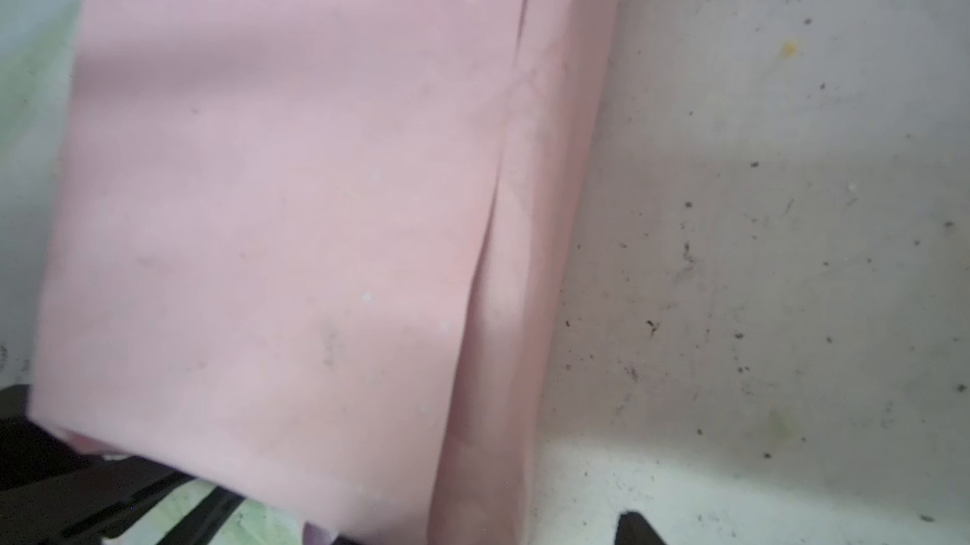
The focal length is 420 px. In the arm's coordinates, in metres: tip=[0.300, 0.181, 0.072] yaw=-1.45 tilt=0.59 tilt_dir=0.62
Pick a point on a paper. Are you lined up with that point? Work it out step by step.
Paper: at (338, 68)
Going straight down, the gripper lands at: (542, 452)
Offset right in the picture ≈ -0.029 m
Offset up in the picture ≈ 0.097 m
Picture right, in the arm's axes = (cos(yaw), sin(yaw)) = (cos(-1.45), sin(-1.45)) = (0.121, -0.993)
Picture up, in the arm's axes = (-sin(yaw), cos(yaw)) = (0.993, 0.121)
Move = offset right * picture right + offset up * picture up = -0.029 * (0.121, -0.993) + 0.097 * (0.993, 0.121) = (0.093, 0.041) m
Goal = tip + move = (0.300, 0.181) + (0.093, 0.041) = (0.393, 0.222) m
Length of the move = sqrt(0.093^2 + 0.041^2) = 0.102 m
Lined up (within 0.02 m)? 0.102 >= 0.02, so no
